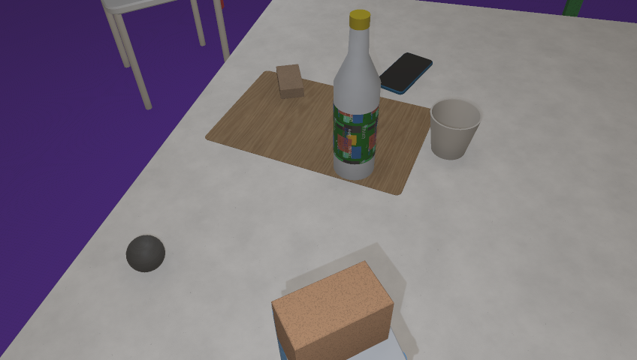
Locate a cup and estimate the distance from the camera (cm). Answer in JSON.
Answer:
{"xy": [453, 118], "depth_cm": 92.4}

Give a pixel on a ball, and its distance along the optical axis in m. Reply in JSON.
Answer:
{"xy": [145, 253], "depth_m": 0.713}

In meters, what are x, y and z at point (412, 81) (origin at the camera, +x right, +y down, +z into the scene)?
(0.210, -0.220, 1.078)

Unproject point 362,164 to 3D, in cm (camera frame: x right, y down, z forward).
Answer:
(7.8, -2.7, 85.3)

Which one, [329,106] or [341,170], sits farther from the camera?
[329,106]

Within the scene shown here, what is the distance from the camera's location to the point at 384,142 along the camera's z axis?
94.9cm

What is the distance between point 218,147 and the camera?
95.0 cm

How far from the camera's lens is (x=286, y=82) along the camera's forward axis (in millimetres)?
1056

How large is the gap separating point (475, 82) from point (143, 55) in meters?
1.81

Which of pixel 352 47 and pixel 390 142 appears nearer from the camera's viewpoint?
pixel 352 47

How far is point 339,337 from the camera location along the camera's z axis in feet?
1.15

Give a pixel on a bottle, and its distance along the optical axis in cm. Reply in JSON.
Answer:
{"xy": [356, 104], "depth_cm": 75.7}

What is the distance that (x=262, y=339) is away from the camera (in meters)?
0.67

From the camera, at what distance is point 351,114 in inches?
30.40

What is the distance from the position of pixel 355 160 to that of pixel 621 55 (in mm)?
770

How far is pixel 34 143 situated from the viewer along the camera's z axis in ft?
6.33

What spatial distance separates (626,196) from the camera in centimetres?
83.8

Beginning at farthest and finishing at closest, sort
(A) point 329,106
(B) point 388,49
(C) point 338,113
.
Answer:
(B) point 388,49 > (A) point 329,106 > (C) point 338,113

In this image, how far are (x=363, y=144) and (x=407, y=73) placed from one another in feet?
1.18

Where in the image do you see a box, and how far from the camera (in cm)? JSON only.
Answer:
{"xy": [334, 316], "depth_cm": 34.6}

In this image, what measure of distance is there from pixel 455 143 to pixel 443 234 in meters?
0.18
